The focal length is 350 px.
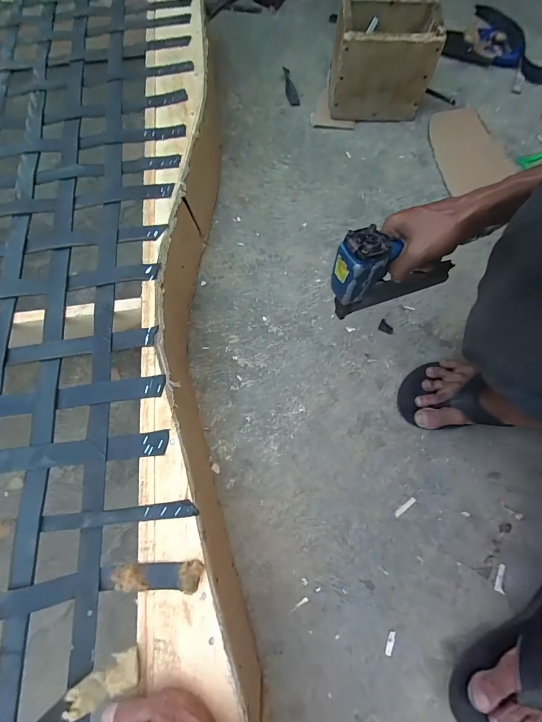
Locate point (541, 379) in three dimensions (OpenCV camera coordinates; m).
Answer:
(0.301, 0.020, 0.399)

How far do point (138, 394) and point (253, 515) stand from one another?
0.259m

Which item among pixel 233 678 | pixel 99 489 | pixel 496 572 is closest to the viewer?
pixel 233 678

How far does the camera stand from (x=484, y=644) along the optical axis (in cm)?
49.9

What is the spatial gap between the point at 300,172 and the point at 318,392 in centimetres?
50.1

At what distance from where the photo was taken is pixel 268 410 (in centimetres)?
60.4

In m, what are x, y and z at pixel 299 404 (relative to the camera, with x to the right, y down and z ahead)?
(0.047, 0.073, 0.606)

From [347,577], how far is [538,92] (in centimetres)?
115.2

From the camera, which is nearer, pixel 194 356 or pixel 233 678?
pixel 233 678

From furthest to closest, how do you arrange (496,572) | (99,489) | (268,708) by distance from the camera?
(496,572), (268,708), (99,489)

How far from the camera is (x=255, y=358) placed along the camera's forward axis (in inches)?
24.93

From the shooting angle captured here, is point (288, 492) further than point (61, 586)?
Yes

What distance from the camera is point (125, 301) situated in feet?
1.632

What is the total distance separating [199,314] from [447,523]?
0.537 meters

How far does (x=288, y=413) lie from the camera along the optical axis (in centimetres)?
60.3

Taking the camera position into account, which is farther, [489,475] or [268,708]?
[489,475]

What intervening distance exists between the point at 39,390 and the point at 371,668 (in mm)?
580

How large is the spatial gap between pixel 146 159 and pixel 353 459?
1.988 feet

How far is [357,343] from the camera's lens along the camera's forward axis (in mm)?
639

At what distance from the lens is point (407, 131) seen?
0.813 m

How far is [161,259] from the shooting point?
0.524 m

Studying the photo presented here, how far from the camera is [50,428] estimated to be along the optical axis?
44.5cm

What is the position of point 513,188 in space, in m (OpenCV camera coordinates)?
(0.251, -0.180, 0.363)
